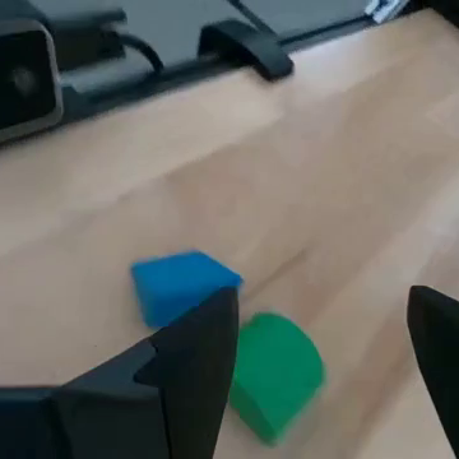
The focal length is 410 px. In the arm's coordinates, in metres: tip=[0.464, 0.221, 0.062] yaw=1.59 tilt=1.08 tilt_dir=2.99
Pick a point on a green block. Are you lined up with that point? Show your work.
Green block: pixel (278, 364)
Going straight down, the gripper lands at: (278, 356)
Error right in the picture ≈ 0.001 m
Error up in the picture ≈ -0.003 m
Picture right, in the arm's axes = (cos(yaw), sin(yaw)) = (cos(1.59), sin(1.59)) = (-0.019, 1.000)
Picture up, in the arm's axes = (-sin(yaw), cos(yaw)) = (-1.000, -0.019)
Move = error right * picture right + error up * picture up = 0.001 * (-0.019, 1.000) + (-0.003) * (-1.000, -0.019) = (0.003, 0.001) m
Goal = tip + move = (0.464, 0.221) + (0.003, 0.001) = (0.467, 0.222) m
Length of the move = sqrt(0.003^2 + 0.001^2) = 0.003 m
Lined up (within 0.02 m)? 0.003 < 0.02, so yes
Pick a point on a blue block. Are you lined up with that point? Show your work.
Blue block: pixel (176, 279)
Going straight down, the gripper lands at: (278, 356)
Error right in the picture ≈ -0.037 m
Error up in the picture ≈ 0.023 m
Picture right, in the arm's axes = (cos(yaw), sin(yaw)) = (cos(1.59), sin(1.59)) = (-0.019, 1.000)
Picture up, in the arm's axes = (-sin(yaw), cos(yaw)) = (-1.000, -0.019)
Move = error right * picture right + error up * picture up = -0.037 * (-0.019, 1.000) + 0.023 * (-1.000, -0.019) = (-0.022, -0.037) m
Goal = tip + move = (0.464, 0.221) + (-0.022, -0.037) = (0.442, 0.184) m
Length of the move = sqrt((-0.022)^2 + (-0.037)^2) = 0.043 m
Lined up (within 0.02 m)? 0.043 >= 0.02, so no
